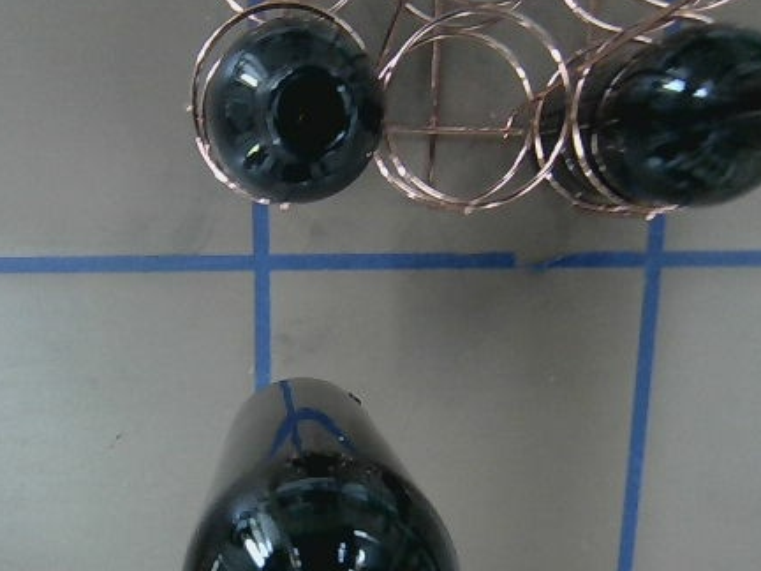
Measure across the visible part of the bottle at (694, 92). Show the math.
Real size ≈ 6.9 cm
Opposite edges: (694, 27), (694, 205)
Size in the image = 205 − 27 = 178 px
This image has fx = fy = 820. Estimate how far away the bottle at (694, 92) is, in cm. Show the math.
Depth = focal length × real size / size in the image = 820 × 6.9 / 178 = 31.8 cm
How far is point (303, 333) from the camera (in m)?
0.507
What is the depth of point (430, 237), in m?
0.494
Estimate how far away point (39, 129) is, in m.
0.479
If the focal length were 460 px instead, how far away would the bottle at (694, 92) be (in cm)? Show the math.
Depth = focal length × real size / size in the image = 460 × 6.9 / 178 = 17.8 cm
